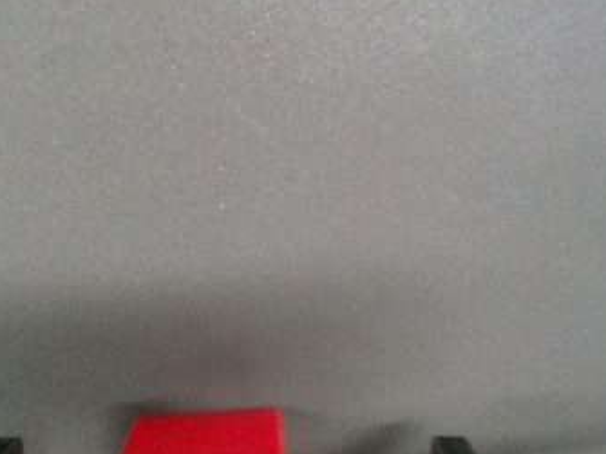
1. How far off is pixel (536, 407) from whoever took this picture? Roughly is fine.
17 centimetres.
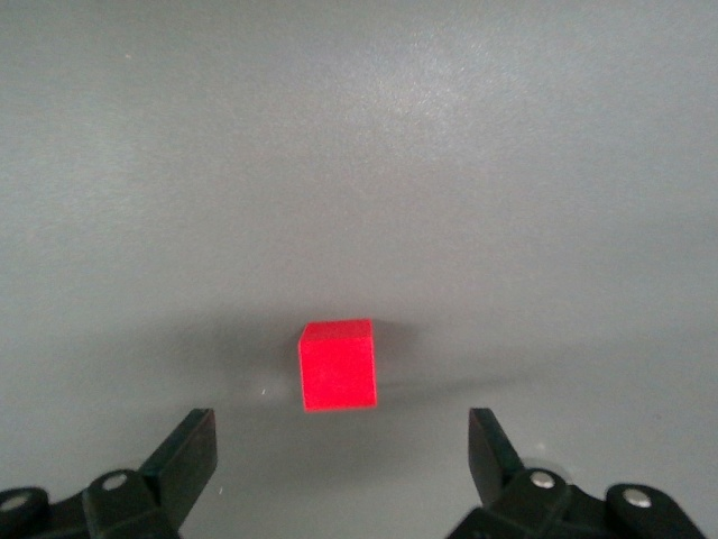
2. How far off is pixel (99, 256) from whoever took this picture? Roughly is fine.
23 centimetres.
